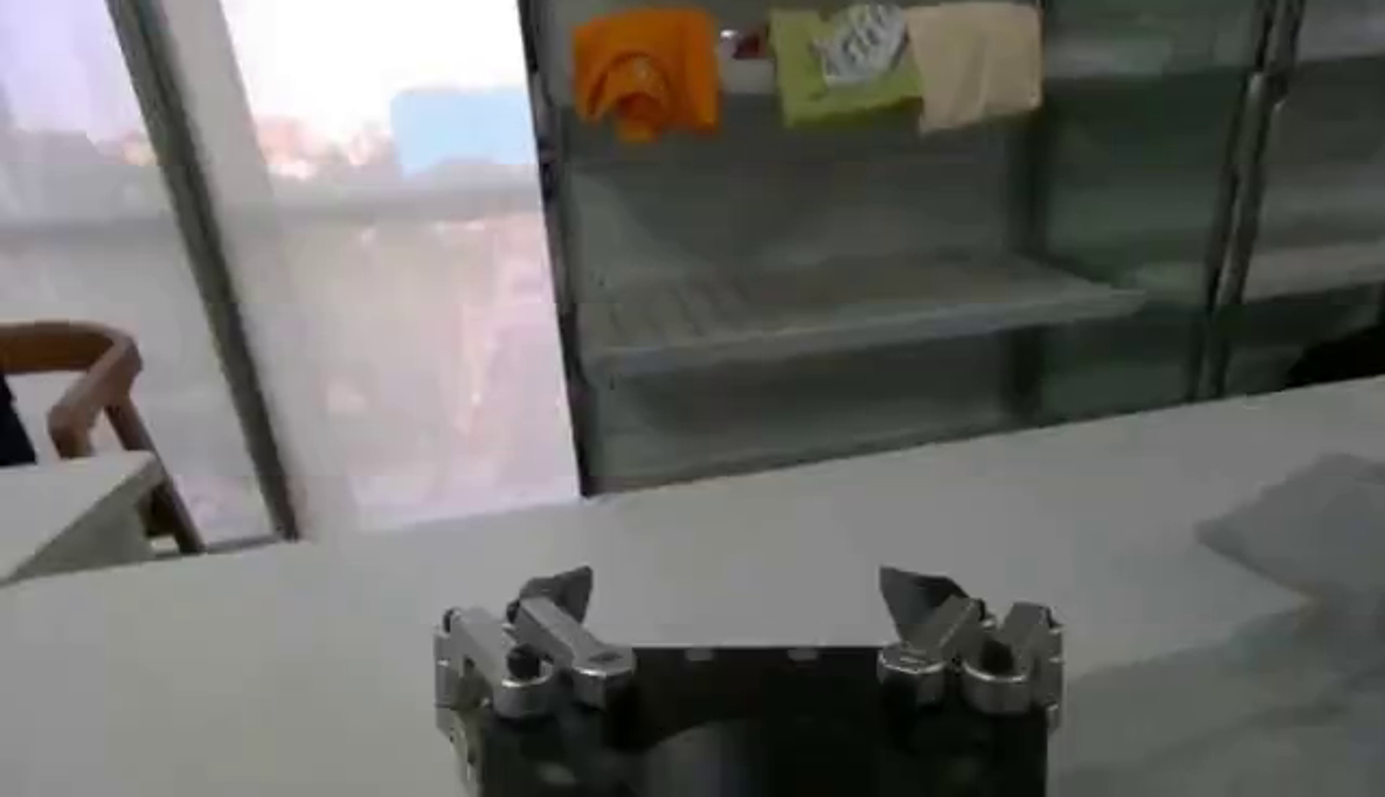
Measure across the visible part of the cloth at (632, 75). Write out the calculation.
True span ≈ 17.7 cm
Edge pixels: (576, 75), (717, 75)
Span in pixels = 717 − 576 = 141 px
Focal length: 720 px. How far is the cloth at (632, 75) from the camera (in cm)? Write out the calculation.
Depth = focal length × true span / span in pixels = 720 × 17.7 / 141 = 90.4 cm
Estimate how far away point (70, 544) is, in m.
0.486
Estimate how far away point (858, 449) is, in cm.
154.4
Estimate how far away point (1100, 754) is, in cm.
26.7
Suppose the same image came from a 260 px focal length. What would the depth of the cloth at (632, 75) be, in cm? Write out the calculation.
Depth = focal length × true span / span in pixels = 260 × 17.7 / 141 = 32.6 cm
